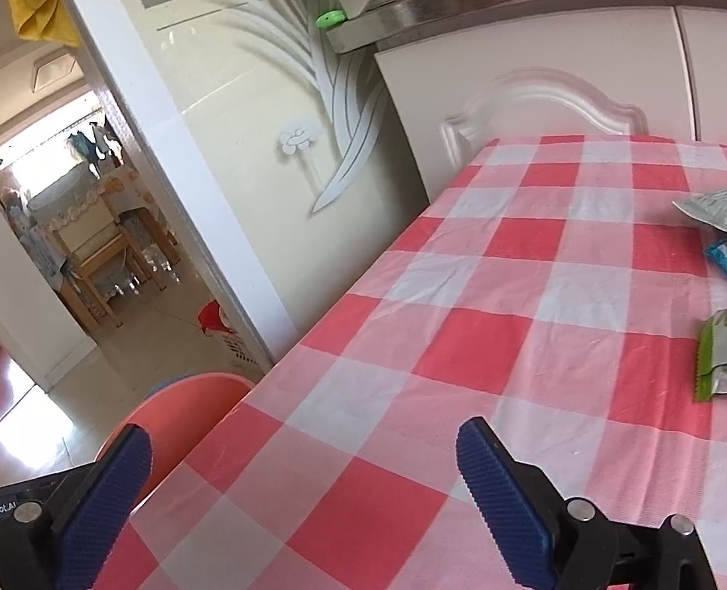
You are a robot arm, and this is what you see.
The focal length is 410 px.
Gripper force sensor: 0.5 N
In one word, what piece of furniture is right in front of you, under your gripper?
Table
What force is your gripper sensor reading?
0.5 N
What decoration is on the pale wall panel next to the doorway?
A flower with long, curved leaves
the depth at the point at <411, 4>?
39.7 cm
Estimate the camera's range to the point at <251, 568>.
15.5 cm
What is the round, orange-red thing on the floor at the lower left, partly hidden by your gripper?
It looks like a plastic tub or bucket.
